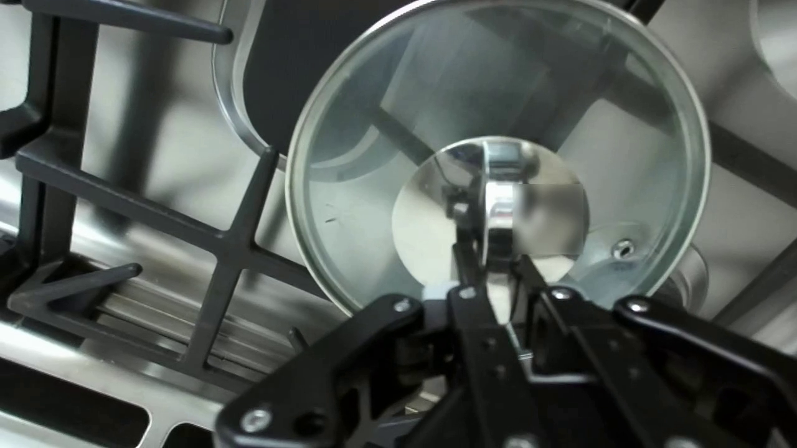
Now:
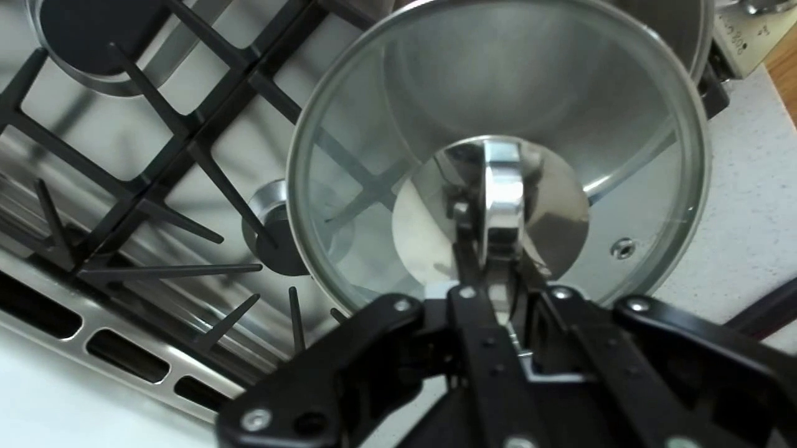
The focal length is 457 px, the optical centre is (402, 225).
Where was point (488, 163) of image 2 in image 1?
moved
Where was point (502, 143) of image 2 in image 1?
moved
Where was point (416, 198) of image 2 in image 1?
moved
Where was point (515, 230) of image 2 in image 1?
moved
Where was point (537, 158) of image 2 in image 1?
moved
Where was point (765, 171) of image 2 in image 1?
out of view
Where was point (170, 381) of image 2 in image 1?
out of view
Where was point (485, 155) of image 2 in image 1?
moved
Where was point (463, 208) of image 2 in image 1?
moved
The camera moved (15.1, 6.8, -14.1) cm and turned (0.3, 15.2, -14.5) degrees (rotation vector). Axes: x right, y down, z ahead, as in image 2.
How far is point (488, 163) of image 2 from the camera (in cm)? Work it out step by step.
In image 1: it moved, so can't triangulate
Depth ~ 16.3 cm
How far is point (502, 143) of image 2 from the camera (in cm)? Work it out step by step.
In image 1: it moved, so can't triangulate
Depth ~ 16.9 cm
